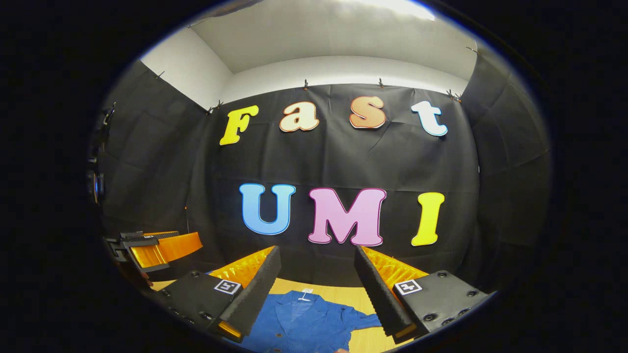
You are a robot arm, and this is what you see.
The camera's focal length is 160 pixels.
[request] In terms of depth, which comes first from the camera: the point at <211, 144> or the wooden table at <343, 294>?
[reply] That would be the wooden table at <343, 294>.
